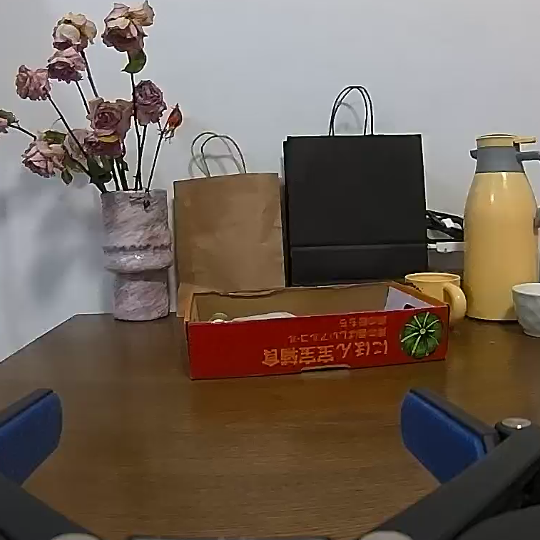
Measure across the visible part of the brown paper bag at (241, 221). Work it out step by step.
Physical span ≈ 20.8 cm
Opposite edges: (173, 225), (281, 220)
Apparent span = √((281 - 173)² + (225 - 220)²) = 108 px
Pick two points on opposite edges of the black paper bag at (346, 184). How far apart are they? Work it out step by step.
Physical span ≈ 25.6 cm
Opposite edges: (283, 188), (424, 181)
Apparent span = √((424 - 283)² + (188 - 181)²) = 141 px
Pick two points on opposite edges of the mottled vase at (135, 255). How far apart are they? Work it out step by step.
Physical span ≈ 12.1 cm
Opposite edges: (105, 257), (171, 253)
Apparent span = √((171 - 105)² + (257 - 253)²) = 66 px
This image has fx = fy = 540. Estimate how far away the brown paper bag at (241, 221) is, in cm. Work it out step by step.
Distance from the camera = focal length · physical span / apparent span = 540 · 20.8 / 108 = 104.0 cm
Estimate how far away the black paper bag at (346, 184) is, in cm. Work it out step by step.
Distance from the camera = focal length · physical span / apparent span = 540 · 25.6 / 141 = 98.0 cm
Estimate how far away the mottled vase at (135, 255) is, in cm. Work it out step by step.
Distance from the camera = focal length · physical span / apparent span = 540 · 12.1 / 66 = 99.0 cm
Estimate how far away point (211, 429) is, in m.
0.474
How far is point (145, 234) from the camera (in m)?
0.945
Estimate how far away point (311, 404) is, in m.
0.525
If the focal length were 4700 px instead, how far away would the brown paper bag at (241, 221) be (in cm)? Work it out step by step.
Distance from the camera = focal length · physical span / apparent span = 4700 · 20.8 / 108 = 905.2 cm
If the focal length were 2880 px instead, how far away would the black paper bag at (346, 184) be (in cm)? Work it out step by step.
Distance from the camera = focal length · physical span / apparent span = 2880 · 25.6 / 141 = 522.9 cm
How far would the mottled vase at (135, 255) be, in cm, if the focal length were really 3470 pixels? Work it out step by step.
Distance from the camera = focal length · physical span / apparent span = 3470 · 12.1 / 66 = 636.2 cm
